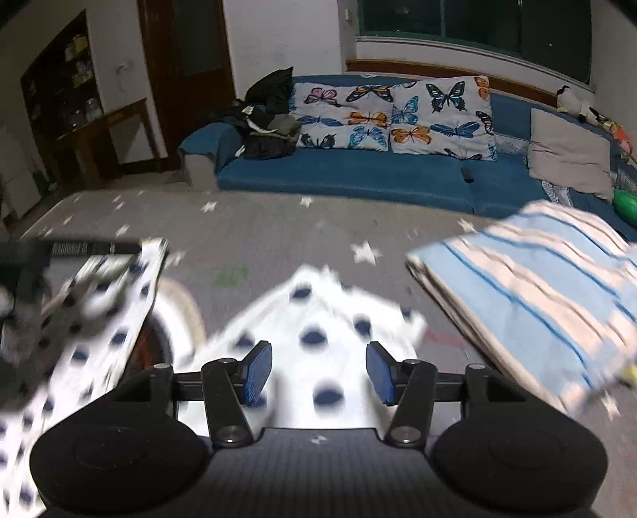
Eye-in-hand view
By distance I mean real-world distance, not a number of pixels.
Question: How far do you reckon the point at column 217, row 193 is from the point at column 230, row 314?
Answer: roughly 22.9 centimeters

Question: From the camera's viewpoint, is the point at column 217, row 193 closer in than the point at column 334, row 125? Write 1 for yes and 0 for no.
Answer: 1

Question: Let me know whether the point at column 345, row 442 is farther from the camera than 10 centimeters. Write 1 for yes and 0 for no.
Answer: 0

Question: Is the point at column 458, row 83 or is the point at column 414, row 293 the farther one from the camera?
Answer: The point at column 458, row 83 is the farther one.

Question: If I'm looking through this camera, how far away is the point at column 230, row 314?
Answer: That's 22.7 centimeters.

